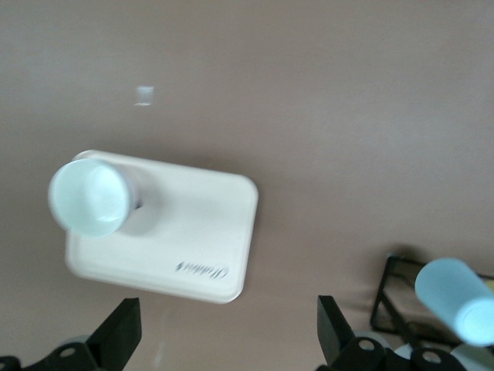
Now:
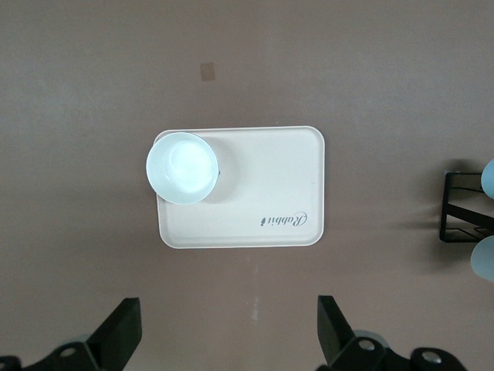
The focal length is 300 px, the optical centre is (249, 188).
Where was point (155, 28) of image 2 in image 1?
[94, 37]
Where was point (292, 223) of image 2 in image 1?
[211, 275]
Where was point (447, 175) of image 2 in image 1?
[389, 258]
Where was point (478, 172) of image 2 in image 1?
[422, 264]
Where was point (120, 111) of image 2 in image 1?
[45, 119]
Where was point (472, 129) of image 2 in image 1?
[426, 214]
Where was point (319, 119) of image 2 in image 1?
[257, 170]
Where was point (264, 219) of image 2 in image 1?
[181, 263]
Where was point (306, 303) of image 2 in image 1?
[212, 360]
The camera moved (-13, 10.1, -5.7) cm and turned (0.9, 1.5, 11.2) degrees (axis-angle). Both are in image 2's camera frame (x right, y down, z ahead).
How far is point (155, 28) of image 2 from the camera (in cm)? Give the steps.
Match in image 1: (94, 37)
Lens distortion: small
With the camera's turn undone = (94, 37) rotated by (-0.9, -1.5, -11.2) degrees = (59, 74)
Parallax in x = 59 - 155 = -96 px
Pixels from centre = 59 - 249 = -190 px
Depth = (focal length * move right - pixels from centre * move ahead) / parallax = (300 * (-13) - (-190) * (-5.7)) / (-96) = (-3900 - 1083) / (-96) = -4983 / (-96) = 51.9 cm
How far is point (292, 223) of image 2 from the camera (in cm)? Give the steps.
Match in image 1: (211, 275)
Lens distortion: small
With the camera's turn undone = (211, 275) rotated by (-0.9, -1.5, -11.2) degrees = (221, 287)
Parallax in x = 221 - 292 = -71 px
Pixels from centre = 221 - 249 = -28 px
Depth = (focal length * move right - pixels from centre * move ahead) / parallax = (300 * (-13) - (-28) * (-5.7)) / (-71) = (-3900 - 159.6) / (-71) = -4059.6 / (-71) = 57.2 cm
